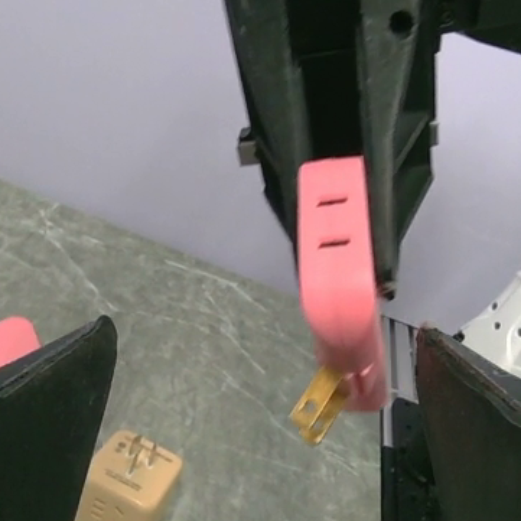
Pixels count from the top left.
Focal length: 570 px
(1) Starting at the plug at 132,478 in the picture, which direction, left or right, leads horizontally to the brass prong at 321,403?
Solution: right
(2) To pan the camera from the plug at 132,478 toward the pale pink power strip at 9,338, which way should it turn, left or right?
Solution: left
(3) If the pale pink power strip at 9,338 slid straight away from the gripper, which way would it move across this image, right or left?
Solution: left
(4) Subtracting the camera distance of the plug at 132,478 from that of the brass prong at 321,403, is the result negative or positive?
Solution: negative
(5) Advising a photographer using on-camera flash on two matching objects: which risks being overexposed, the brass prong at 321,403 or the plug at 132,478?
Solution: the brass prong
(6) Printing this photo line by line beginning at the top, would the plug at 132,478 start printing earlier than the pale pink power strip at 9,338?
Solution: no
